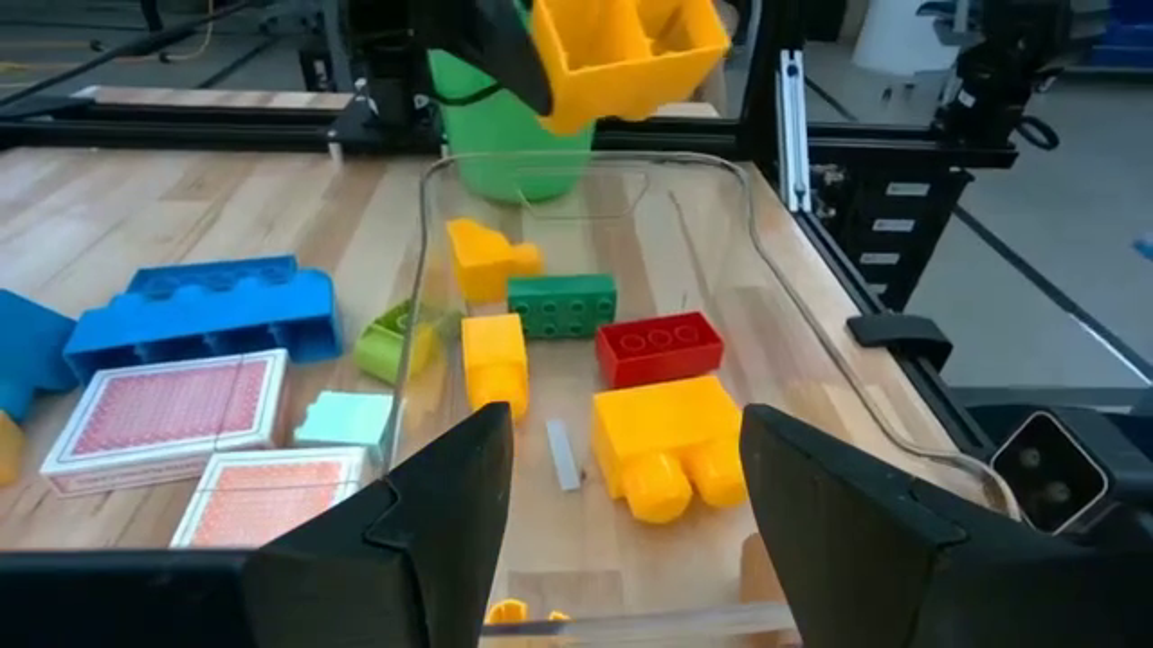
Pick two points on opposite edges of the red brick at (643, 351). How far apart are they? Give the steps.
Actual span ≈ 6.9 cm
Endpoints: (599, 358), (722, 339)
Span in pixels = √((722 - 599)² + (358 - 339)²) = 124 px
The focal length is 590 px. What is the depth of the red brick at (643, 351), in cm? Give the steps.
Distance from the camera = focal length × actual span / span in pixels = 590 × 6.9 / 124 = 32.8 cm
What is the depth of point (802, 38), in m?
0.534
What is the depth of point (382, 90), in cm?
54.5
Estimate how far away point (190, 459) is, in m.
0.259
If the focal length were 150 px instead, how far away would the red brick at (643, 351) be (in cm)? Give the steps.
Distance from the camera = focal length × actual span / span in pixels = 150 × 6.9 / 124 = 8.3 cm
